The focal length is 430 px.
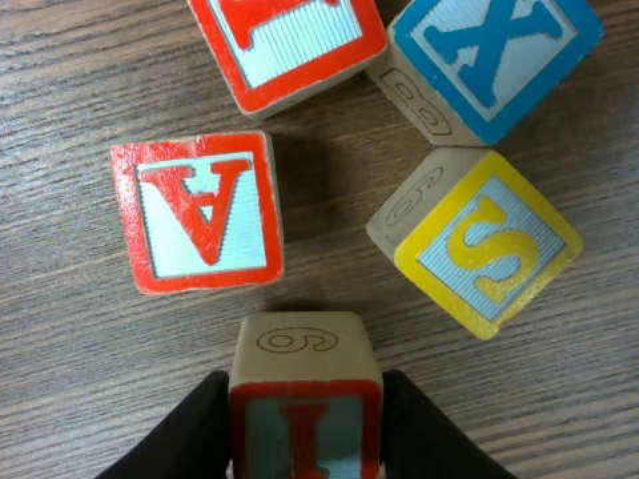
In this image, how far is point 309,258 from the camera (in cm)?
11.8

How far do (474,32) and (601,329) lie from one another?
0.324ft

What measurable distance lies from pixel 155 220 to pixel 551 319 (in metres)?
0.112

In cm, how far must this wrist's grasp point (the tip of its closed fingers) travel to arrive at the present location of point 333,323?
1.9

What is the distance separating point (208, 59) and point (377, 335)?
86 millimetres

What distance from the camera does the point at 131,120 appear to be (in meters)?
0.106

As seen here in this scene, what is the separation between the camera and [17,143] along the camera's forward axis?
0.106 metres

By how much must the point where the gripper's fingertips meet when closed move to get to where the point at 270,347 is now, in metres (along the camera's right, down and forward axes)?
(-0.007, -0.010, -0.001)

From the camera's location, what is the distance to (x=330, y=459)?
83mm

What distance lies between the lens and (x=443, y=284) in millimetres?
89

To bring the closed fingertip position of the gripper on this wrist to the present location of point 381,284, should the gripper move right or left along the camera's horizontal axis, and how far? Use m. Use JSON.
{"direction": "right", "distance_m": 0.020}

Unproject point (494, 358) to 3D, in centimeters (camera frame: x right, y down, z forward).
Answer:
(5.2, 3.5, 12.9)

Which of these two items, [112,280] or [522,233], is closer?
[522,233]

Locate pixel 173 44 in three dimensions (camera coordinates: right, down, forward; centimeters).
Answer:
(-3.5, -4.7, 10.3)

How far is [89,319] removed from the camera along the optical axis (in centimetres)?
11.7

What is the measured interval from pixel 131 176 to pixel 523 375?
0.399 ft

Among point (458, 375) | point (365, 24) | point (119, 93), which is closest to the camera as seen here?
point (365, 24)

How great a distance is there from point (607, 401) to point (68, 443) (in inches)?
6.49

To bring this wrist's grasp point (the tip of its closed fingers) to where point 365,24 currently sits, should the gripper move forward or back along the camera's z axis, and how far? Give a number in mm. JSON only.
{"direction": "back", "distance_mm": 18}

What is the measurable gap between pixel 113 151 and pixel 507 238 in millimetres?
78

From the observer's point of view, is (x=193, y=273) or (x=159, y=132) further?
(x=159, y=132)

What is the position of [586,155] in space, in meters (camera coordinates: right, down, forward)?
(0.071, -0.023, 0.117)

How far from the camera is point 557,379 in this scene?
0.433ft

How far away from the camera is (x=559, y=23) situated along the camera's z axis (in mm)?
79

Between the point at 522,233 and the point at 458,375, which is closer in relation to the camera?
the point at 522,233

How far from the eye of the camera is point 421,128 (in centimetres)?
10.9

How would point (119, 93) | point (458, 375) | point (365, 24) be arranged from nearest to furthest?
point (365, 24), point (119, 93), point (458, 375)
